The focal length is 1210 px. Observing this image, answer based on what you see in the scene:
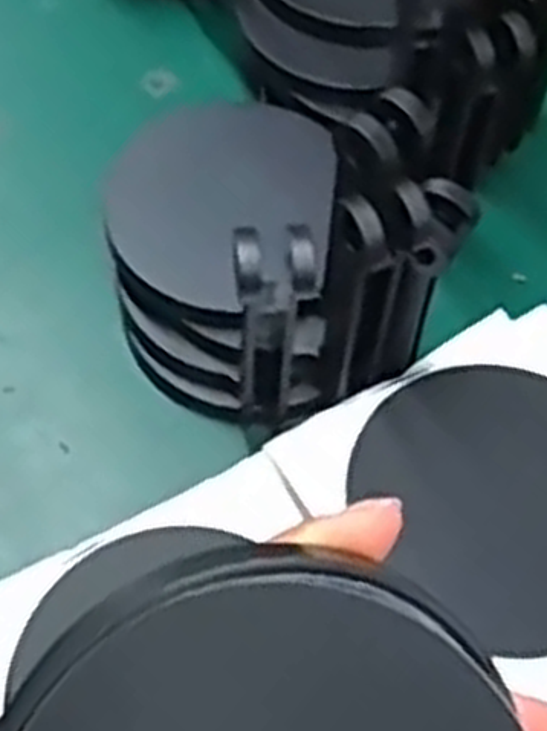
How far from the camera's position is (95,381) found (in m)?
0.457

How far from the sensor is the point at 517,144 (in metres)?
0.495

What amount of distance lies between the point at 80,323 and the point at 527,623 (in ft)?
0.657

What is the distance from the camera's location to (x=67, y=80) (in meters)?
0.532

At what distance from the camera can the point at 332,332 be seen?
0.430m

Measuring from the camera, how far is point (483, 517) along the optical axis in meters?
0.391

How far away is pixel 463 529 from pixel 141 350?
0.142m

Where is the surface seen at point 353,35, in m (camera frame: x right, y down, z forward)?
(0.033, -0.133, 0.478)

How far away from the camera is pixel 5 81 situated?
0.535 metres

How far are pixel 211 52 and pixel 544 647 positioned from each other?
302 millimetres

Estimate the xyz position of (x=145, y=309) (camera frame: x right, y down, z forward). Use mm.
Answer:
(-48, -21, 458)

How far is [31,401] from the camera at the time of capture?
1.503 ft

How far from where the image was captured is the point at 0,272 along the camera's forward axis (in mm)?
486

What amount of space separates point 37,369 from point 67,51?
16.4 centimetres

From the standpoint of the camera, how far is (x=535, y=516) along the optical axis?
15.44 inches

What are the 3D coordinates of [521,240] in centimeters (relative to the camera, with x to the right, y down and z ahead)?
(10.0, -5.1, 49.0)
